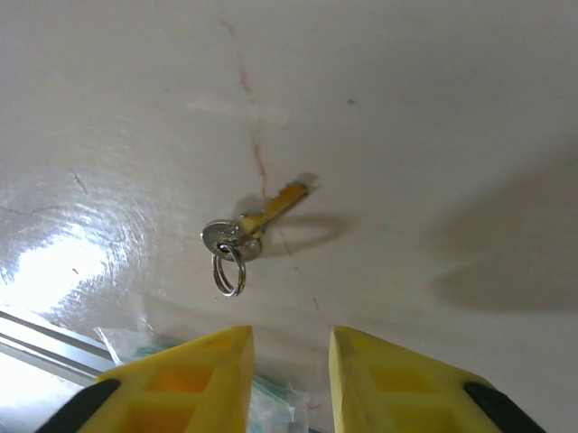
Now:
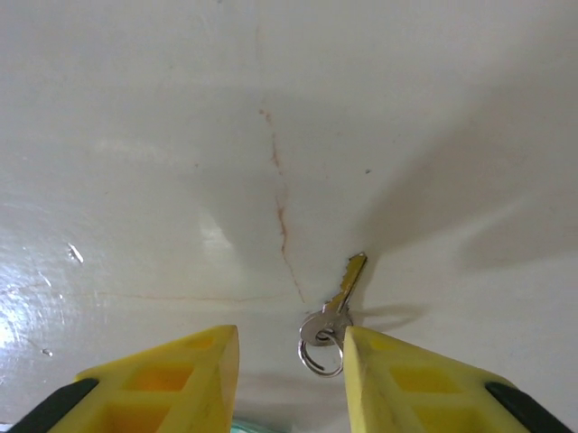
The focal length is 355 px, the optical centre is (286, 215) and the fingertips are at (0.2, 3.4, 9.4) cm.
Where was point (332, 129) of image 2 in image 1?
[305, 45]
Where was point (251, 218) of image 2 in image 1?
[228, 154]
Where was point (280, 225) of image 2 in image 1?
[258, 163]
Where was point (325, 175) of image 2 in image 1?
[301, 106]
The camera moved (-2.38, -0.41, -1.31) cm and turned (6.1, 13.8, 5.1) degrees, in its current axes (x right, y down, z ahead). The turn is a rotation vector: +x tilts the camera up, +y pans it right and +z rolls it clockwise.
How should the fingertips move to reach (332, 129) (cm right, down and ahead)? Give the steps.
Same point in image 1: (305, 45)
Lens distortion: small
Without the rotation = (305, 45) rotated by (-6.1, -13.8, -5.1) degrees = (206, 89)
Disparity in x = 206 - 332 = -126 px
Pixels from centre = 206 - 286 = -80 px
Depth = (focal length × move right - pixels from centre × move ahead) / disparity = (355 × (-2.38) - (-80) × (-1.31)) / (-126) = (-844.9 - 104.8) / (-126) = -949.7 / (-126) = 7.5 cm
Right of the camera = (x - centre x) × depth / focal length = (332 - 286) × 7.5 / 355 = 1.0 cm
Down from the camera = (y - centre y) × depth / focal length = (129 - 215) × 7.5 / 355 = -1.8 cm
Offset = (right, down, depth) - fingertips = (1.0, -1.8, 7.5) - (0.2, 3.4, 9.4) = (0.8, -5.2, -1.9) cm
If I closed now, would that point be between the fingertips? no
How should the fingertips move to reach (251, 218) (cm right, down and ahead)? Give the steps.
Same point in image 1: (228, 154)
Lens distortion: small
Without the rotation = (228, 154) rotated by (-6.1, -13.8, -5.1) degrees = (132, 199)
Disparity in x = 132 - 251 = -119 px
Pixels from centre = 132 - 286 = -154 px
Depth = (focal length × move right - pixels from centre × move ahead) / disparity = (355 × (-2.38) - (-154) × (-1.31)) / (-119) = (-844.9 - 201.74) / (-119) = -1046.64 / (-119) = 8.8 cm
Right of the camera = (x - centre x) × depth / focal length = (251 - 286) × 8.8 / 355 = -0.9 cm
Down from the camera = (y - centre y) × depth / focal length = (218 - 215) × 8.8 / 355 = 0.1 cm
Offset = (right, down, depth) - fingertips = (-0.9, 0.1, 8.8) - (0.2, 3.4, 9.4) = (-1.1, -3.3, -0.6) cm
If I closed now, would that point be between the fingertips? no
